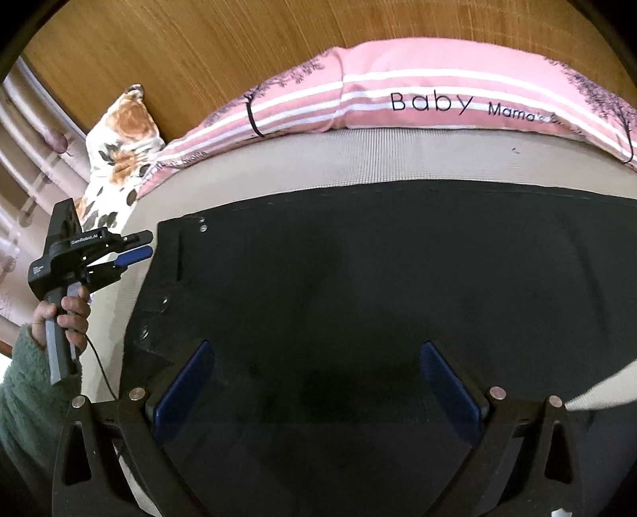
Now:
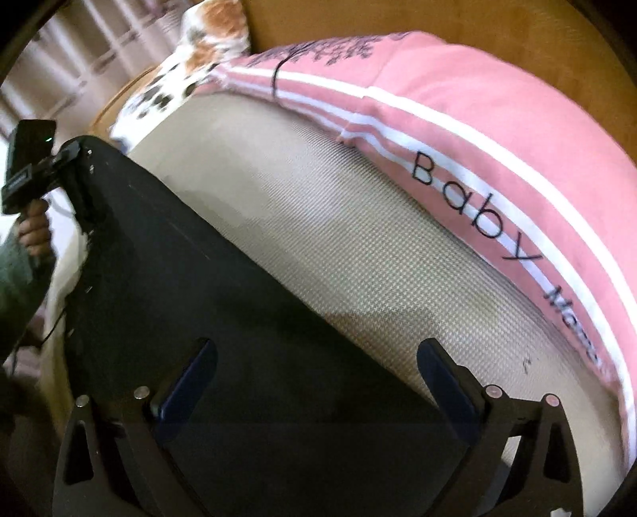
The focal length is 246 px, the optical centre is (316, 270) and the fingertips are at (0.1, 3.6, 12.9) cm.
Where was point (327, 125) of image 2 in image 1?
[316, 120]
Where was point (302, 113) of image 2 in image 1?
[287, 127]
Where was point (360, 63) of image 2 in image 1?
[322, 72]
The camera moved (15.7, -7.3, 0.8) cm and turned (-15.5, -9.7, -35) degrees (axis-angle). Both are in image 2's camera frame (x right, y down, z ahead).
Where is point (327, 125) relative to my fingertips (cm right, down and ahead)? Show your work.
In image 1: (316, 120)
Lens distortion: too large to triangulate
Depth by eye ≈ 19.7 cm
Right of the camera ≈ 1.0 cm
Down from the camera ≈ -13.3 cm
Offset = (right, down, depth) - fingertips = (1.0, -13.3, 19.7) - (0.1, 3.6, 12.9) = (0.9, -16.9, 6.8) cm
Between the fingers? no
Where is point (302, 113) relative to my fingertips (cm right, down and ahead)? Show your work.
In image 1: (287, 127)
Lens distortion: too large to triangulate
Depth by eye ≈ 21.8 cm
Right of the camera ≈ -1.4 cm
Down from the camera ≈ -16.4 cm
Offset = (right, down, depth) - fingertips = (-1.4, -16.4, 21.8) - (0.1, 3.6, 12.9) = (-1.5, -20.0, 8.9) cm
Between the fingers? no
